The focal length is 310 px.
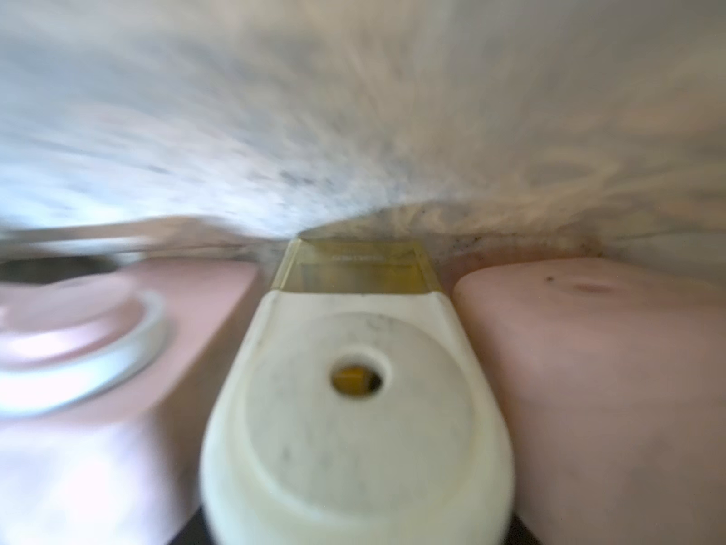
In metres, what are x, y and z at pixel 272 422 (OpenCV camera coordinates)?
(-0.017, 0.026, 0.055)

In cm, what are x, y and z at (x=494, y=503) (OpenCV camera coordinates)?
(2.2, 3.7, 5.5)

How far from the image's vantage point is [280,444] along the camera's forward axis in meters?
0.053

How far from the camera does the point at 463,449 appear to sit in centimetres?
5.7

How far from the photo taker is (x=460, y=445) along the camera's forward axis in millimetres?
57

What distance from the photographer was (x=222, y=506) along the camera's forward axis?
0.165ft

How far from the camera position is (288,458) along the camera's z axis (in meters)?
0.052

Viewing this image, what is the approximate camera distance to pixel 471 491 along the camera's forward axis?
5.4cm

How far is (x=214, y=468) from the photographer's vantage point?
0.172 ft

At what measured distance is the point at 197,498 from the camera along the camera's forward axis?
0.078 m

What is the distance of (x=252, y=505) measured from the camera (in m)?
0.049
